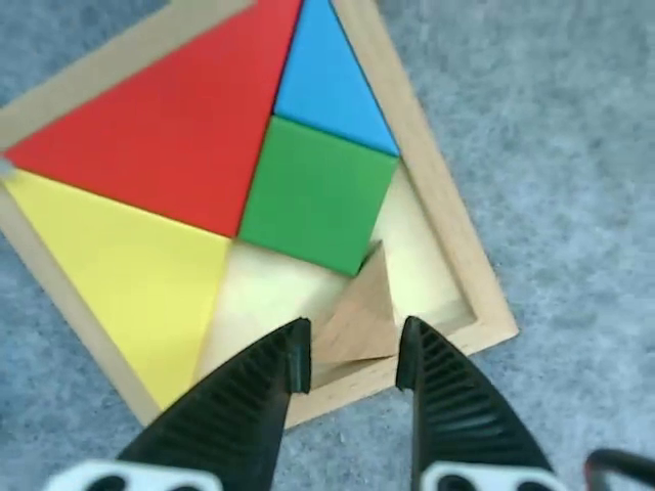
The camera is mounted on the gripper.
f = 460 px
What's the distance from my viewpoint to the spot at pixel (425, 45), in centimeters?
The depth is 12.2 cm.
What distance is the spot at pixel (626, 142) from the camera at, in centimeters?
Somewhere near 12.7 cm.
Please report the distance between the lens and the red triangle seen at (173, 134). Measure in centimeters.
Somewhere near 12.2 cm.
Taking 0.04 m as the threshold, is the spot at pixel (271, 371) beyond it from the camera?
Yep
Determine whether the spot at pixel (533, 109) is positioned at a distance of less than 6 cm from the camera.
Nope
